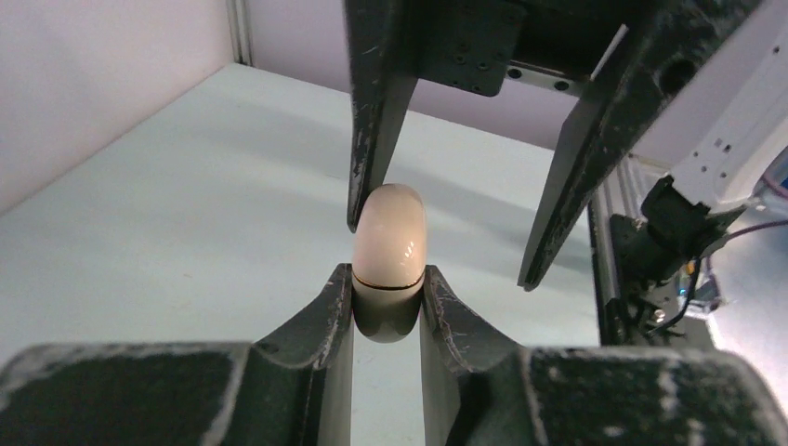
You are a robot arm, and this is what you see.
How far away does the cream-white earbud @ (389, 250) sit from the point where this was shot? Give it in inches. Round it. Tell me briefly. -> The distance from the camera to the cream-white earbud @ (389, 250) is 5 inches.
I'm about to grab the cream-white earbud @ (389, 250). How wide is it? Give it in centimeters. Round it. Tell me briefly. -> Measured across, the cream-white earbud @ (389, 250) comes to 2 centimeters.
